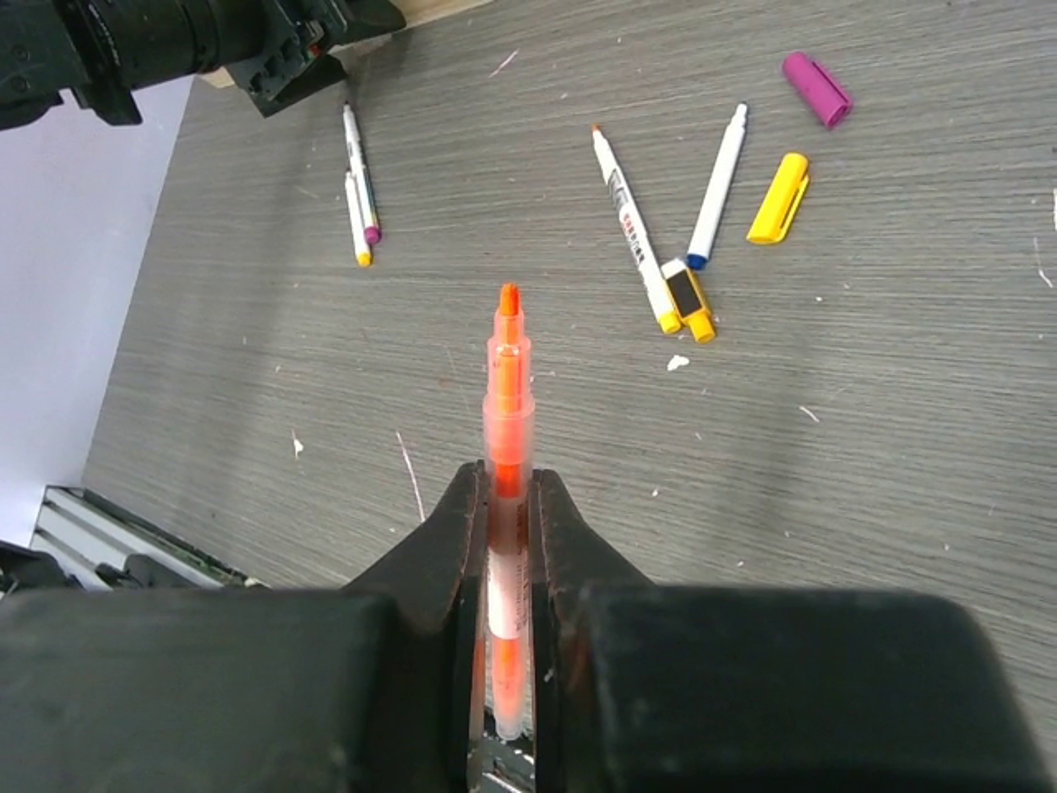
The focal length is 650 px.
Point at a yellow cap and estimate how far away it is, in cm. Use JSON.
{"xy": [780, 205], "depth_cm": 28.9}
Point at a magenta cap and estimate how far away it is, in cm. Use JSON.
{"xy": [823, 94], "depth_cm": 28.7}
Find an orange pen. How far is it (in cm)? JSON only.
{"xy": [507, 400], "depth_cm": 12.2}
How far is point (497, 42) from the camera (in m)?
0.423
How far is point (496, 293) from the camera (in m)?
0.384
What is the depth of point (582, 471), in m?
0.330
